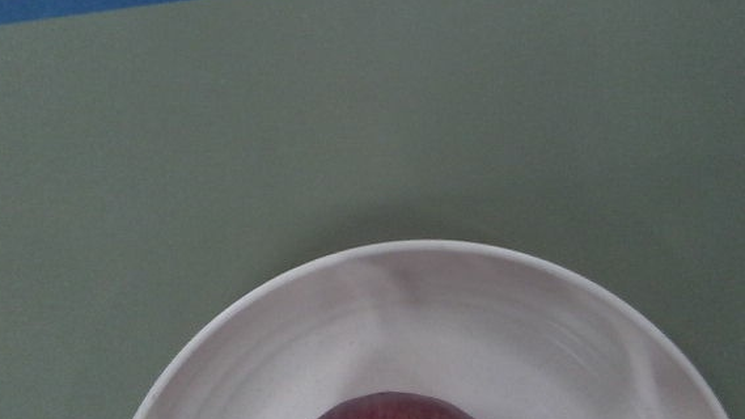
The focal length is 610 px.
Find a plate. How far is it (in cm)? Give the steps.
Pixel: (528, 335)
Opposite edges: (153, 386), (707, 386)
Size in the image = 707 - 153 = 554 px
Real size ≈ 16.2 cm
Distance from the camera = focal length · real size / size in the image = 610 · 16.2 / 554 = 17.8 cm
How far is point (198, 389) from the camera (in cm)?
18.6
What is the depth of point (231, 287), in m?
0.205
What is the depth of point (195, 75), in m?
0.206
